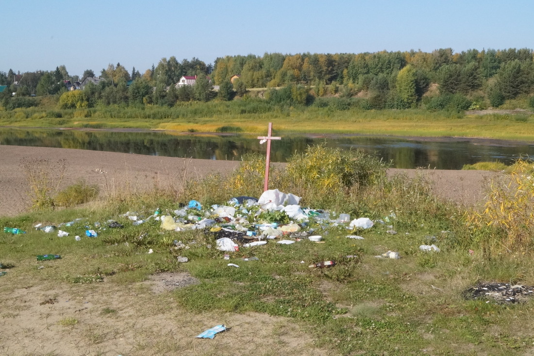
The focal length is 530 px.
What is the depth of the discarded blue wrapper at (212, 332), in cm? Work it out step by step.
Edge pixels: (196, 337), (224, 325)
Real size ~ 27.3 cm
Size in the image = sqrt((224 - 196)**2 + (337 - 325)**2) = 30 px
Distance from the camera = focal length * real size / size in the image = 530 * 27.3 / 30 = 482.3 cm
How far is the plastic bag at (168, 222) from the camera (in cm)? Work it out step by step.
Edge pixels: (160, 225), (177, 225)
Real size ~ 27.0 cm
Size in the image = 177 - 160 = 17 px
Distance from the camera = focal length * real size / size in the image = 530 * 27.0 / 17 = 841.8 cm
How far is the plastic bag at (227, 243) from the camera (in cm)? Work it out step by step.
Edge pixels: (216, 243), (238, 245)
Real size ~ 31.1 cm
Size in the image = sqrt((238 - 216)**2 + (245 - 243)**2) = 22 px
Distance from the camera = focal length * real size / size in the image = 530 * 31.1 / 22 = 749.2 cm
